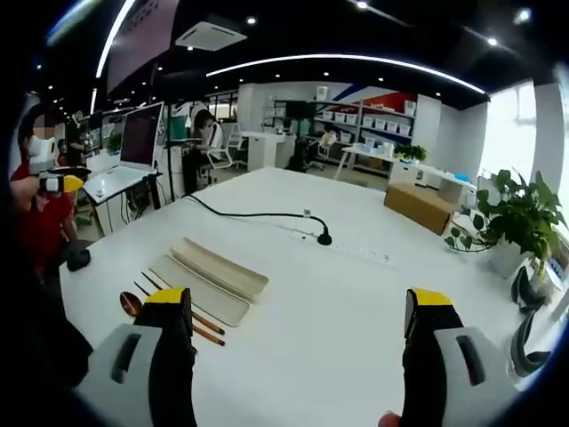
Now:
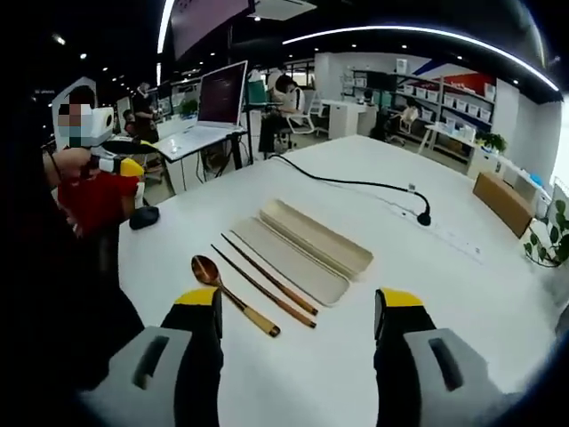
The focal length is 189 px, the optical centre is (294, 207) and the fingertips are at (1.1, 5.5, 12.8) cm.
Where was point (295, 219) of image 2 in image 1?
[200, 254]
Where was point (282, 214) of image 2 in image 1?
[189, 251]
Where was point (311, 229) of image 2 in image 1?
[214, 262]
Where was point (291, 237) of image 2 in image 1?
[197, 270]
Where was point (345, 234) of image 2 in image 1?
[243, 264]
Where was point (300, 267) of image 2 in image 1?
[207, 296]
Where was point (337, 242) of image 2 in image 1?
[237, 271]
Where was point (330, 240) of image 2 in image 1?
[230, 270]
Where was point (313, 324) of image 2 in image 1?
[222, 342]
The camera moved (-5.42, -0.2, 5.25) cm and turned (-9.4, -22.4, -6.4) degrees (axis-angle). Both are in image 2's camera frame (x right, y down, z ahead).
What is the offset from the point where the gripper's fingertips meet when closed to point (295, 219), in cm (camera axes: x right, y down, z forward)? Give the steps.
Match in image 1: (200, 254)
Lens distortion: too large to triangulate
Depth ≈ 36.3 cm
Right of the camera = (x − centre x) × depth / focal length = (295 − 294) × 36.3 / 189 = 0.2 cm
Down from the camera = (y − centre y) × depth / focal length = (219 − 207) × 36.3 / 189 = 2.3 cm
From the fingertips = (right, down, depth) − fingertips = (0.2, 2.3, 36.3) − (1.1, 5.5, 12.8) = (-0.9, -3.2, 23.5) cm
Between the fingers? no
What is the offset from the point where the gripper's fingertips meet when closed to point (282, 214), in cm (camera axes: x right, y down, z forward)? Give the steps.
Match in image 1: (189, 251)
Lens distortion: too large to triangulate
Depth ≈ 37.5 cm
Right of the camera = (x − centre x) × depth / focal length = (282 − 294) × 37.5 / 189 = -2.4 cm
Down from the camera = (y − centre y) × depth / focal length = (214 − 207) × 37.5 / 189 = 1.4 cm
From the fingertips = (right, down, depth) − fingertips = (-2.4, 1.4, 37.5) − (1.1, 5.5, 12.8) = (-3.5, -4.1, 24.7) cm
Between the fingers? no
